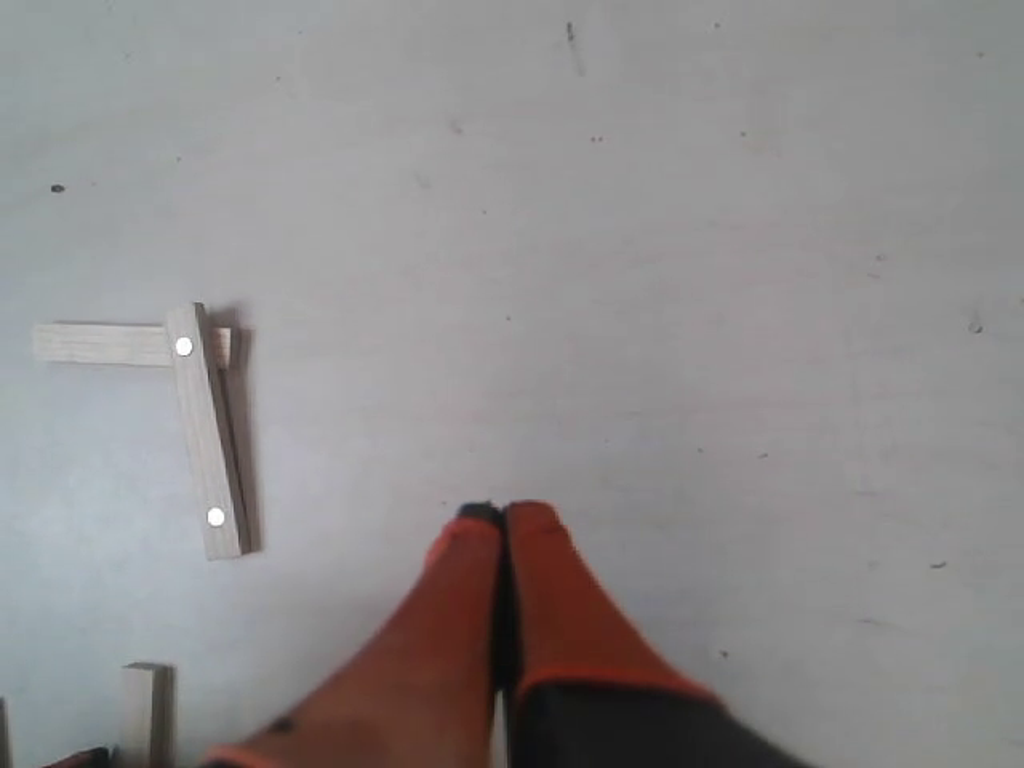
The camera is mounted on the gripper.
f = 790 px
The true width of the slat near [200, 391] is 2 cm.
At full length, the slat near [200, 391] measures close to 11 cm.
